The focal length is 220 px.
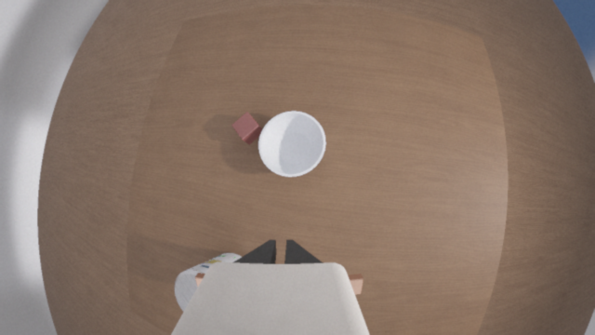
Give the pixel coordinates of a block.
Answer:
[247,128]

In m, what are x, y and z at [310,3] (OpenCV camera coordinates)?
(0.106, -1.284, 1.355)

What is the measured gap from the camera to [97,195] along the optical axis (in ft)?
4.57

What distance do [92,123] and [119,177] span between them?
950mm

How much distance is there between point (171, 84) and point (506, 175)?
0.69 meters

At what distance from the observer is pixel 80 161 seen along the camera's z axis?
4.976ft

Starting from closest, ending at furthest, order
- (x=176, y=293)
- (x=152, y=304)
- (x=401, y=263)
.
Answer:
1. (x=176, y=293)
2. (x=401, y=263)
3. (x=152, y=304)

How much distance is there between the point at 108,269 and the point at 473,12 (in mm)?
4102

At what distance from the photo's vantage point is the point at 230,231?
31.9cm

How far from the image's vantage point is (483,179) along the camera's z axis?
0.891 feet

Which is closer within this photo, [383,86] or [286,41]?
[383,86]

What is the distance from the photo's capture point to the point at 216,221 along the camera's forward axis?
32.5 cm

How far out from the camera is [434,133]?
0.30m

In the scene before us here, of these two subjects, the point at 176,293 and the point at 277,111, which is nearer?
the point at 176,293

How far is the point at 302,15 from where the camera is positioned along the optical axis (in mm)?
367

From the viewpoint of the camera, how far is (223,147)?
0.34 metres

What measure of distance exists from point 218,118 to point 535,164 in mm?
2023

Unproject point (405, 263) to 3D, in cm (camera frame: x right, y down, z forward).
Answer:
(16.2, 14.4, 27.4)

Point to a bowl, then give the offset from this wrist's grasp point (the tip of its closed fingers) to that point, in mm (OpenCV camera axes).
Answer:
(292, 143), offset (5, -96, 163)
